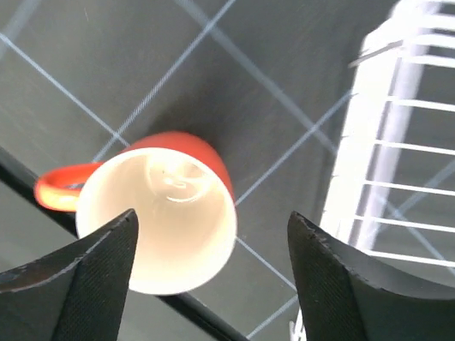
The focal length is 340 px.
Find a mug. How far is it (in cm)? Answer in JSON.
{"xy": [170, 176], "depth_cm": 26.8}
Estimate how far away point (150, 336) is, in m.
0.317
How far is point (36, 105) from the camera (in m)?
0.258
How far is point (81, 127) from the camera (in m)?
0.262
